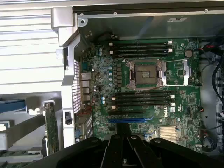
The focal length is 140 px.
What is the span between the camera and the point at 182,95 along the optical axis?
356 millimetres

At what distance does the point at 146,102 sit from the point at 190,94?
4.52 inches

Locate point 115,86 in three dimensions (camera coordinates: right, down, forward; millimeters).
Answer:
(8, 2, 355)

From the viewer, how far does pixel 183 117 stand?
357 millimetres

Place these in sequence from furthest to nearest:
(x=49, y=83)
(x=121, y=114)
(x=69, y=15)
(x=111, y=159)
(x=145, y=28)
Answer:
(x=49, y=83) > (x=121, y=114) > (x=145, y=28) > (x=69, y=15) > (x=111, y=159)

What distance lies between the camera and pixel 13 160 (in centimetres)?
37.6

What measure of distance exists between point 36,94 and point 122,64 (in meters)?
0.25

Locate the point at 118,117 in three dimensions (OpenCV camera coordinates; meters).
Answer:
(0.016, 0.083, 0.358)

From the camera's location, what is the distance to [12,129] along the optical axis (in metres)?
0.26

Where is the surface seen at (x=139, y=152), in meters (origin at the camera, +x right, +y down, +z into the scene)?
(0.017, 0.042, 0.085)

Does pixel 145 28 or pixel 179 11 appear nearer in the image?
pixel 179 11

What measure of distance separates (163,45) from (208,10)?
0.14 metres

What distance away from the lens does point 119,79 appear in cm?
35.1

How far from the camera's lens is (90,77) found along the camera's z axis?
32.6 centimetres

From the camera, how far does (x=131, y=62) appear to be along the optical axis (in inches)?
13.89

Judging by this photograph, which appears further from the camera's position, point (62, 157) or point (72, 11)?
point (72, 11)

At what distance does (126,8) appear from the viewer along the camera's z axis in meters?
0.21

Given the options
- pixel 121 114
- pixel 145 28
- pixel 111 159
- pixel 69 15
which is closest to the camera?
pixel 111 159

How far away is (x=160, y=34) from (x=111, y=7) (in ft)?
0.54

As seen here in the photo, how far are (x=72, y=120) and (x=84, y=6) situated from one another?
0.17 meters

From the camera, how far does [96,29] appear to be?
27.6 cm

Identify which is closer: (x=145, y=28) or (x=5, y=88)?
(x=145, y=28)

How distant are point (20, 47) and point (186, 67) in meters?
0.43
